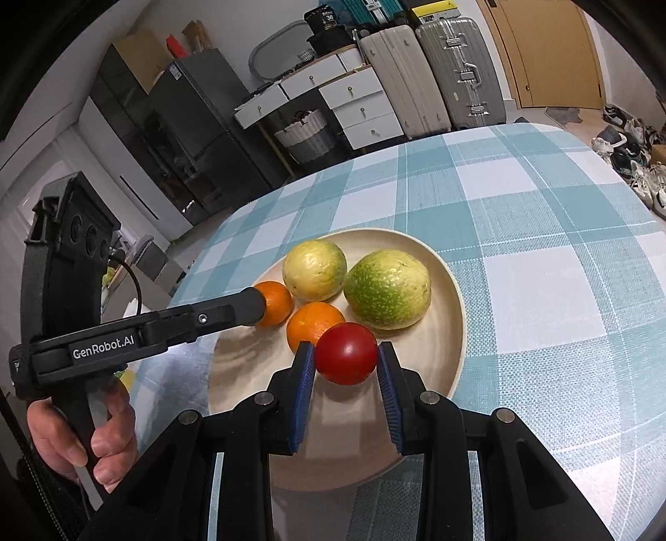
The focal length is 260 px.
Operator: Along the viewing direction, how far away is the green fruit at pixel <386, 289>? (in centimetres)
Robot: 14 cm.
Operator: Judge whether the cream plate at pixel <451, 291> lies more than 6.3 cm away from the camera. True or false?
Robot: True.
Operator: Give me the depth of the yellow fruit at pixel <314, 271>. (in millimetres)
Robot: 185 mm.
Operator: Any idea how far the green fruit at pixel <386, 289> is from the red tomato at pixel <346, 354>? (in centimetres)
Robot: 4 cm.
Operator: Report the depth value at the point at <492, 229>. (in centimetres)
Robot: 19 cm.
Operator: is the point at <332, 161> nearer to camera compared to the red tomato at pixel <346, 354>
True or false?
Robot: False.
